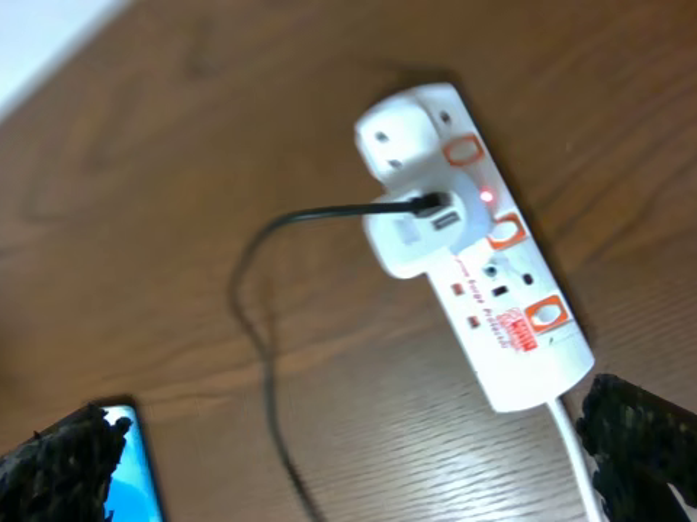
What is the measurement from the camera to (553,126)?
292 mm

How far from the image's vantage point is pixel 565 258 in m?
0.296

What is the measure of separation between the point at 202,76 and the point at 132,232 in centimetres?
15.1

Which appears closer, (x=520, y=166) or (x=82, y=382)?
(x=520, y=166)

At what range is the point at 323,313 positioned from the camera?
0.356m

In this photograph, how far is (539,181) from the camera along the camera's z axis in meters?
0.297

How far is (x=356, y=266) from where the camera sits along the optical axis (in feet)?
1.128

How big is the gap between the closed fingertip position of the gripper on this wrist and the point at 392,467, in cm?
28.1

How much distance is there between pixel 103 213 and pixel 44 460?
1.313ft

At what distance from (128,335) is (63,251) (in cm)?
11.0

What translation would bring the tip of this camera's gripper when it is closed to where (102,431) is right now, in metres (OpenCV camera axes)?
(-0.045, -0.001, -0.004)

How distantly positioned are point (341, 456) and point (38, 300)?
346 mm

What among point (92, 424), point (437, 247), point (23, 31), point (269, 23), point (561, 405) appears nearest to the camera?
point (92, 424)

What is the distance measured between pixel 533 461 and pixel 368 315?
0.476ft

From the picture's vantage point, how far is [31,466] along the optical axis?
0.070 m

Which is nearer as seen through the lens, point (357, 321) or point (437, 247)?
point (437, 247)

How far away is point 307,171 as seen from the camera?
35.0cm

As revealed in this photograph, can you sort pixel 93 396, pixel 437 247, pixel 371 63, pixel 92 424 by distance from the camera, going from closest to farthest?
pixel 92 424
pixel 437 247
pixel 371 63
pixel 93 396

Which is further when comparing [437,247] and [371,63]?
[371,63]

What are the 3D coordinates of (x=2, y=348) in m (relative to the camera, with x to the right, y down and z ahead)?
(-0.377, 0.096, 0.493)

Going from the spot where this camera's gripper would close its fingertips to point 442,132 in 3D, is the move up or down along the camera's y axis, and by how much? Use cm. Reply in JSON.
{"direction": "up", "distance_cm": 11.3}

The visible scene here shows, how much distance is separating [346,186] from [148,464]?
32.0cm

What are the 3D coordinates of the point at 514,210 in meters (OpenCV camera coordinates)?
(0.099, -0.030, 0.285)

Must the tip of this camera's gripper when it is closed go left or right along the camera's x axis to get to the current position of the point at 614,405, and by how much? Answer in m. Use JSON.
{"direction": "right", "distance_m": 0.051}

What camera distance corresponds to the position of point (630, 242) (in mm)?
283

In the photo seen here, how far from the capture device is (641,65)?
0.898 feet

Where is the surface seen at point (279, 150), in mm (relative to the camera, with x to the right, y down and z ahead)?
(-53, -85, 356)
